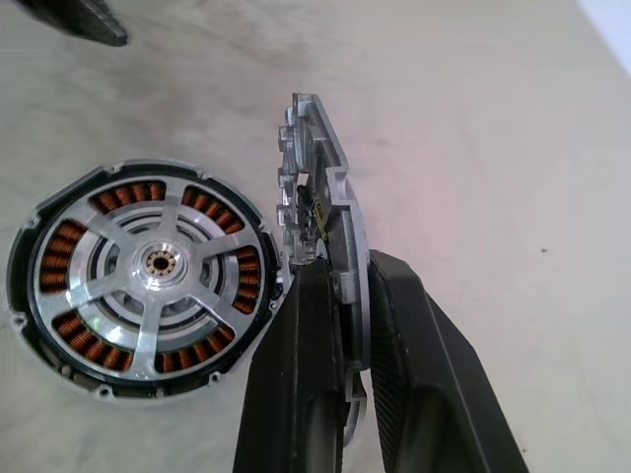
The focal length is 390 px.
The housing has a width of 10 centimetres.
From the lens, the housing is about 15 centimetres away.
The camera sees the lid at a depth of 10 centimetres.
